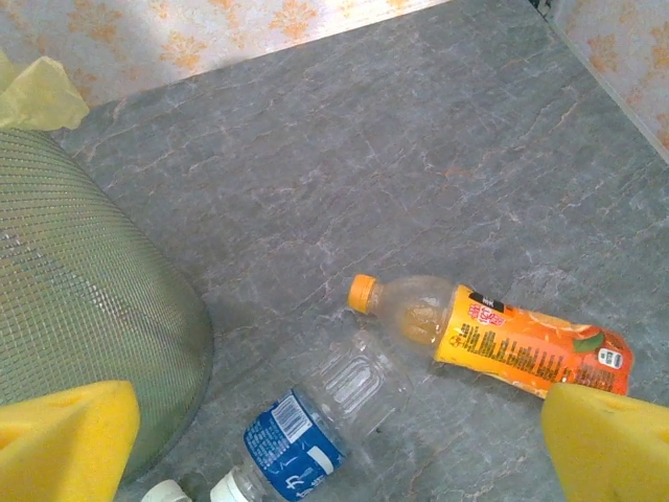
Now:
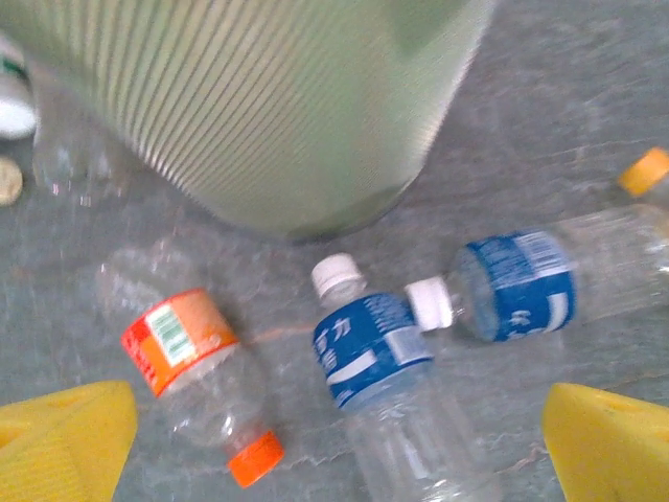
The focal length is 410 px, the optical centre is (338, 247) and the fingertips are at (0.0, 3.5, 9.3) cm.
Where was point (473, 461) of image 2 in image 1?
out of view
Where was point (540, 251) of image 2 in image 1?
[289, 417]
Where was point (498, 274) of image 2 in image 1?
[259, 457]
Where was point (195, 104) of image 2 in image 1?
out of view
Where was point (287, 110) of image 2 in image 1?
out of view
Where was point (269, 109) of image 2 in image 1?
out of view
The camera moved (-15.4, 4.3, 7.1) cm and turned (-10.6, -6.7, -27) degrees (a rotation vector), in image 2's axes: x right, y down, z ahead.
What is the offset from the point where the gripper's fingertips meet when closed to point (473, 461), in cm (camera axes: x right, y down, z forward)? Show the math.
Same point in image 1: out of view, so can't triangulate
Depth ≈ 20.2 cm
Right of the camera ≈ 6.7 cm
Down from the camera ≈ 10.7 cm
From the fingertips = (right, down, depth) - fingertips = (6.7, 10.7, 20.2) - (0.0, 3.5, 9.3) = (6.7, 7.2, 10.9) cm
Between the fingers? no
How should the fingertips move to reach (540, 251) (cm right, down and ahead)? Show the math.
Same point in image 1: (289, 417)
Lens distortion: small
Without the rotation = (289, 417) rotated by (10.6, 6.7, 27) degrees = (287, 307)
Shift in x = 287 - 540 = -253 px
Pixels from centre = 287 - 338 = -51 px
Depth = (focal length · move right - pixels from centre · move ahead) / shift = (410 · (-15.4) - (-51) · 7.1) / (-253) = (-6314 - (-362.1)) / (-253) = -5951.9 / (-253) = 23.5 cm
Right of the camera = (x - centre x) · depth / focal length = (540 - 338) · 23.5 / 410 = 11.6 cm
Down from the camera = (y - centre y) · depth / focal length = (251 - 247) · 23.5 / 410 = 0.2 cm
From the fingertips = (right, down, depth) - fingertips = (11.6, 0.2, 23.5) - (0.0, 3.5, 9.3) = (11.6, -3.3, 14.2) cm
Between the fingers? no
